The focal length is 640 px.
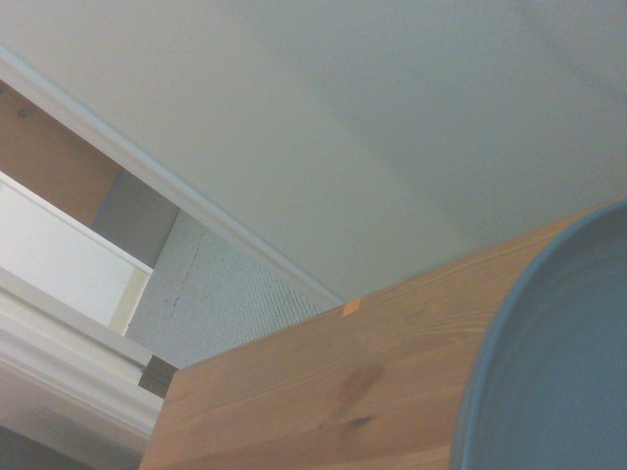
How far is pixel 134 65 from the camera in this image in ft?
2.713

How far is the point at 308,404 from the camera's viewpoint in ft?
1.918

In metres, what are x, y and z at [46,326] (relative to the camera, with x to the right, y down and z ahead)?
(-0.727, 0.249, 1.765)

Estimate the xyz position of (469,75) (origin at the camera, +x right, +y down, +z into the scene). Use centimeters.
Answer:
(18.3, -18.7, 75.5)

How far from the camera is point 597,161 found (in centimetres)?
82.0

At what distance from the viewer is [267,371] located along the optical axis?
0.667m

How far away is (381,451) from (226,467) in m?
0.200

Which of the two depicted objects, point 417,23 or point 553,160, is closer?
point 417,23

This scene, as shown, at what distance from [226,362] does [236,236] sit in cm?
34.4

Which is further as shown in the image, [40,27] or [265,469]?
[40,27]

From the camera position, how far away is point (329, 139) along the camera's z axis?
2.849ft

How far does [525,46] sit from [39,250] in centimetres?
277.4

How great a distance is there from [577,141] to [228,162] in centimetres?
47.0

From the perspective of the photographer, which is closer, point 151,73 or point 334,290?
point 151,73

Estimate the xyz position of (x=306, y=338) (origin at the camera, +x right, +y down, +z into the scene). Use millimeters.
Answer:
(-8, 106, 650)

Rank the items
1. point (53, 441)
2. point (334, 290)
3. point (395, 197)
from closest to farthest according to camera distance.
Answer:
1. point (395, 197)
2. point (334, 290)
3. point (53, 441)

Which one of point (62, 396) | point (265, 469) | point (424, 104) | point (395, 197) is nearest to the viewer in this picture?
point (265, 469)

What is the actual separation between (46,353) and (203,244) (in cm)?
145.2

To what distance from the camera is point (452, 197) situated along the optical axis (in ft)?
2.994

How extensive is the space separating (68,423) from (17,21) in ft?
4.252

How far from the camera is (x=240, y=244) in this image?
1.068 metres

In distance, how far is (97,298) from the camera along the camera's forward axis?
3134 millimetres

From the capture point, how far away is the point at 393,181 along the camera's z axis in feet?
2.981
